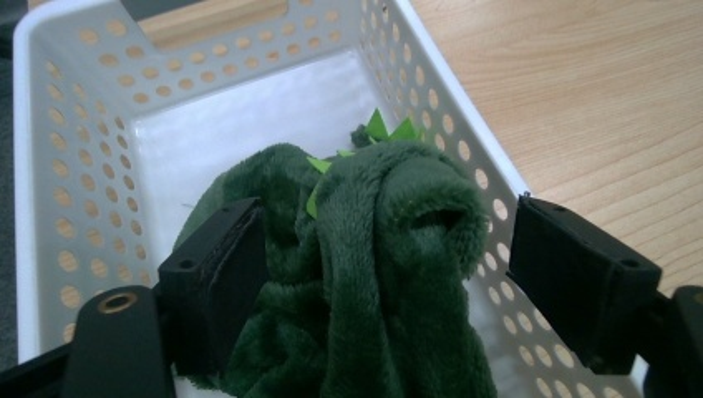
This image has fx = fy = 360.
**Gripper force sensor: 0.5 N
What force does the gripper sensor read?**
The gripper force sensor reads 0.5 N.

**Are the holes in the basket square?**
No, they're rounded.

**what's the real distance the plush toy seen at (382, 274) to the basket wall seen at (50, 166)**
0.142 m

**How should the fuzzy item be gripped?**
Gently, by a thick fold of fabric.

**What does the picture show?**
Black gripper fingers are on either side of a fuzzy dark green item with bright green spikes, in a white plastic basket on a wooden surface.

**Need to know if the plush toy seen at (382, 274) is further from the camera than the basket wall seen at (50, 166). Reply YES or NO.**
NO

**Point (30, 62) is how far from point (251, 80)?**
0.111 m

